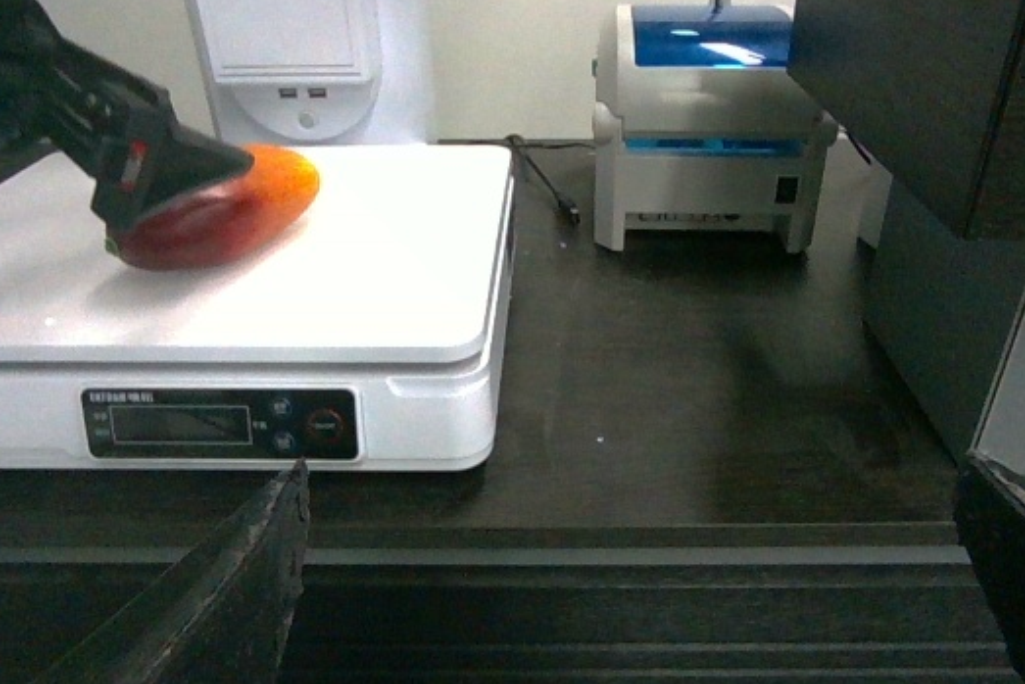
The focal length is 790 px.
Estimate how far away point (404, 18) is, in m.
0.645
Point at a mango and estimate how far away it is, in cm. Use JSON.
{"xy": [214, 226], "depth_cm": 40.6}
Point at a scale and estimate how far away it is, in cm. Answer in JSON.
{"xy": [253, 375], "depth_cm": 37.0}
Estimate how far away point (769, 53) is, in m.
0.583
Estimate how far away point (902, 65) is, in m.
0.339
